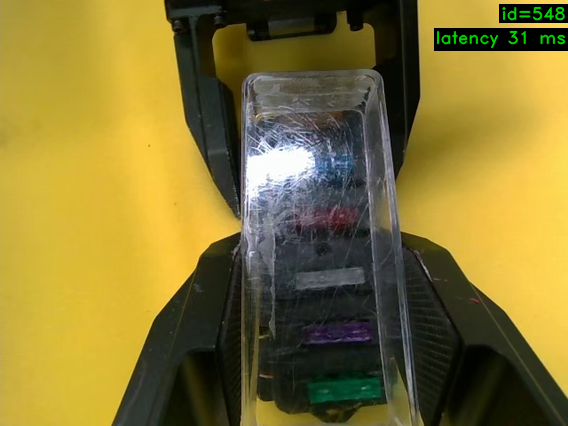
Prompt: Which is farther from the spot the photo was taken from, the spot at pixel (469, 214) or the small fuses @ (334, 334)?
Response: That would be the spot at pixel (469, 214).

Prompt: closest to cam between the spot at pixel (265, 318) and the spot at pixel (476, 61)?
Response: The spot at pixel (265, 318), I think.

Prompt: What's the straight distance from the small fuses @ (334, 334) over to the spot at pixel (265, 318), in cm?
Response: 1.7 centimeters or so.

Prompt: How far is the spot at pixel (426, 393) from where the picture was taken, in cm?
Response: Approximately 6.8 centimeters.

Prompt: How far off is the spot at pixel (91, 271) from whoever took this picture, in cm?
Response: Looks like 12.1 centimeters.

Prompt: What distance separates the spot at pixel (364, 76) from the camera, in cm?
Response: 9.5 centimeters, roughly.

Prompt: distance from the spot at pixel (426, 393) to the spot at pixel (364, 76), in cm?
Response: They're about 7.8 centimeters apart.

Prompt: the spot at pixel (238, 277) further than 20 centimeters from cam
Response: nope

